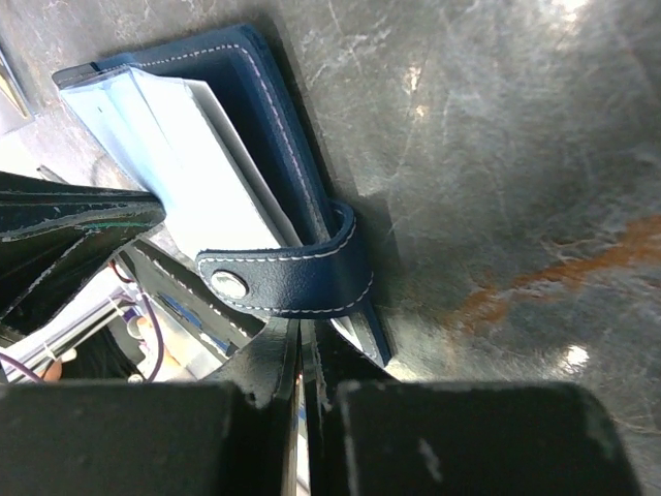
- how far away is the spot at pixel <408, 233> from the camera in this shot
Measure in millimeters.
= 95
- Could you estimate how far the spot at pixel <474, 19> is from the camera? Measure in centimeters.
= 6
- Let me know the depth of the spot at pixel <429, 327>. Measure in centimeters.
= 11
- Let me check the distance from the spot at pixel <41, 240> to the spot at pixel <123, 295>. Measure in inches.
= 31
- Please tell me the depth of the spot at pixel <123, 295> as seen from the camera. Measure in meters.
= 0.87
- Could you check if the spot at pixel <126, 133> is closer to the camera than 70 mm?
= No.
